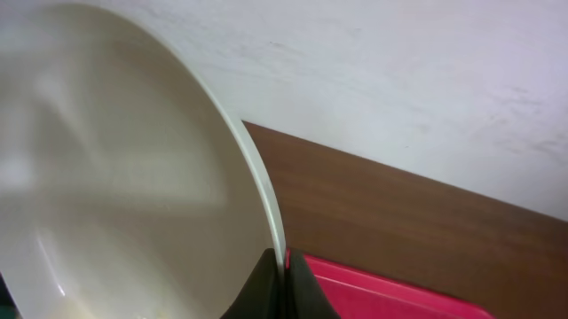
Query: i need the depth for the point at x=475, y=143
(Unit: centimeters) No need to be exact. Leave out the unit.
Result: 48
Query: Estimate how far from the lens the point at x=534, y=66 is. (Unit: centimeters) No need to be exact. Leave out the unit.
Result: 38
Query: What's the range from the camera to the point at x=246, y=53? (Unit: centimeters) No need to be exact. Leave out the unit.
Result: 42
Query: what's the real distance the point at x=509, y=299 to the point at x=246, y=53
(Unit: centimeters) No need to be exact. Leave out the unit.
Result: 52
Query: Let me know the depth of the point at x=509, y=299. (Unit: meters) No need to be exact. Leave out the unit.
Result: 0.41
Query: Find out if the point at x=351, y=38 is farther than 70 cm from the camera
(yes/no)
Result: no
